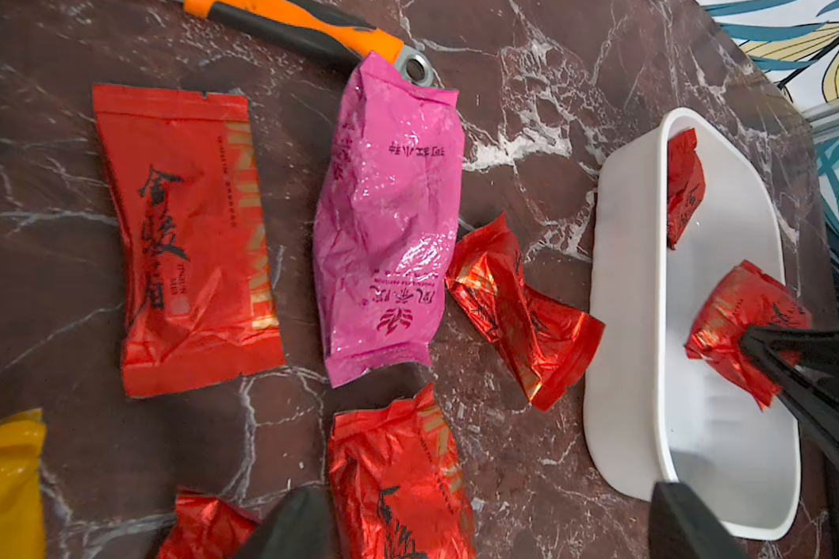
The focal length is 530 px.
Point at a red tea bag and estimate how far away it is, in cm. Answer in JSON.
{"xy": [395, 469], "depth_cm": 22.8}
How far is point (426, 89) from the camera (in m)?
0.245
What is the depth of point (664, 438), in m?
0.269
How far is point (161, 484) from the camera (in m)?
0.187
